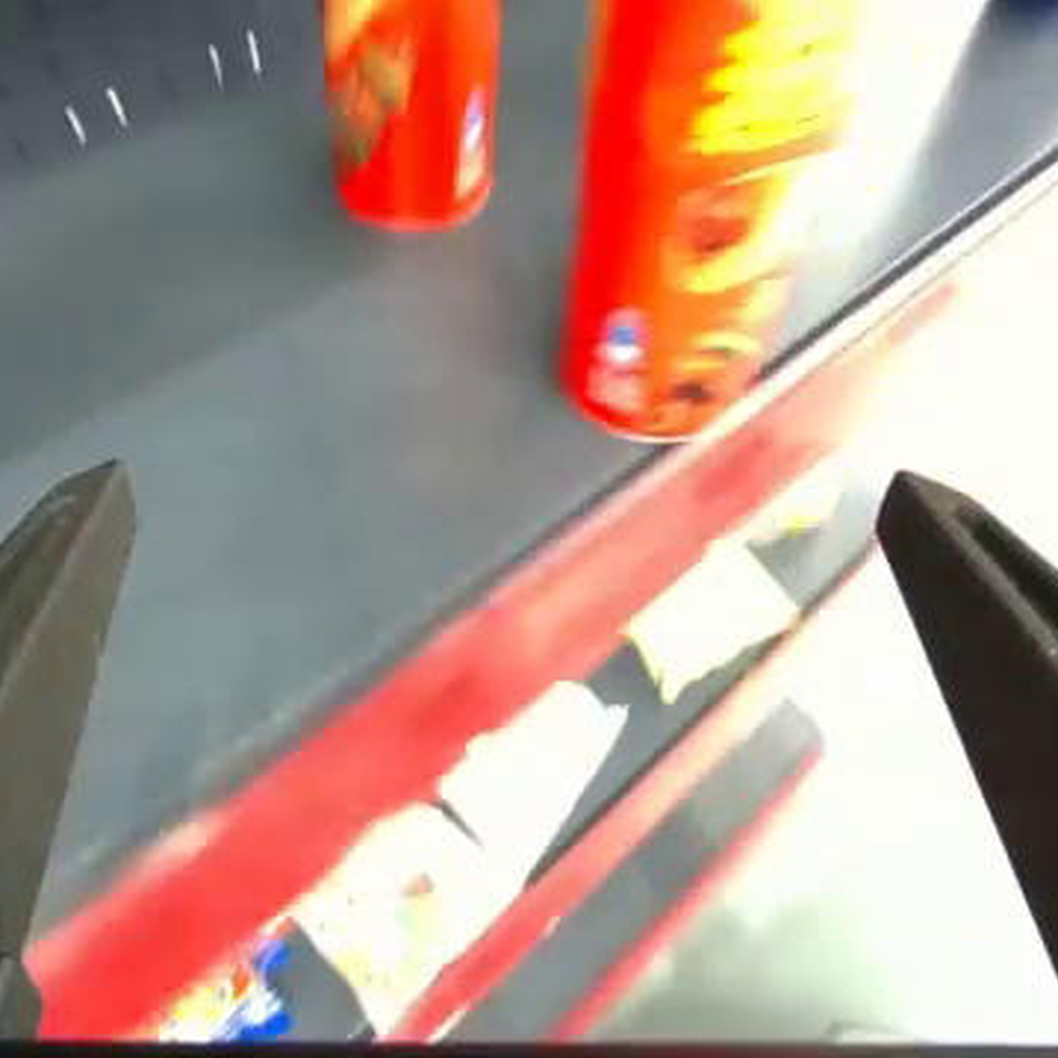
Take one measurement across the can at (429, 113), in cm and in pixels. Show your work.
Actual size ≈ 6.1 cm
Endpoints: (331, 113), (493, 113)
Size in the image = 493 - 331 = 162 px
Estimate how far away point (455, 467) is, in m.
0.303
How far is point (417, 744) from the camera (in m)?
0.267
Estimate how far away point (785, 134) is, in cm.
23.1
